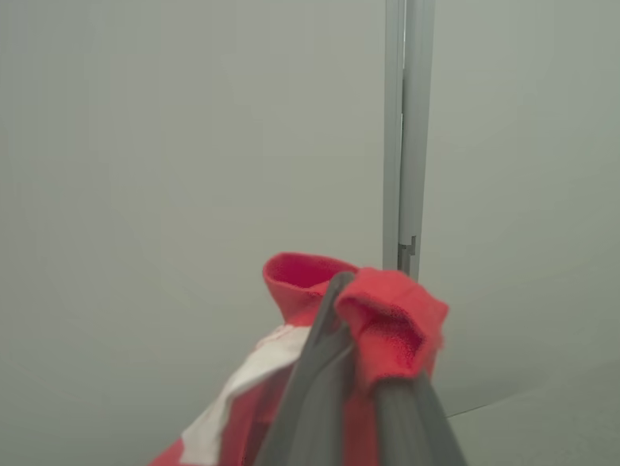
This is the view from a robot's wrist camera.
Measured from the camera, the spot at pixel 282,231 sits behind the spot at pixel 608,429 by 19.0 cm.
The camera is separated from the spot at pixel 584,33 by 59.2 cm.
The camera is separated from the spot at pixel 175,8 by 45.5 cm.
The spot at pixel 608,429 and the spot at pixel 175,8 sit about 66.1 cm from each other.
